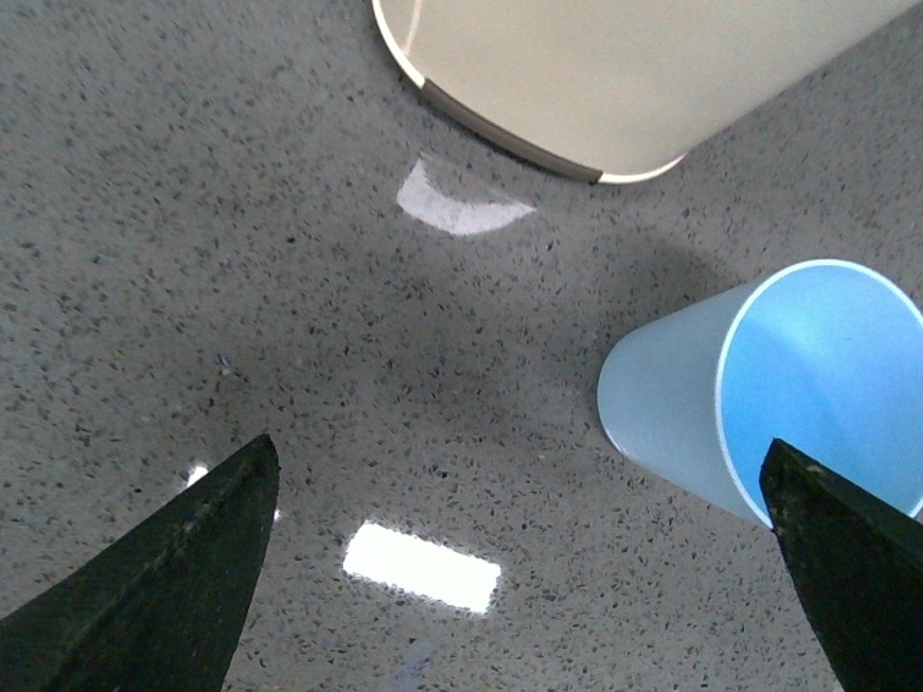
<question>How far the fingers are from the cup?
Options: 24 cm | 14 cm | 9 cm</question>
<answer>14 cm</answer>
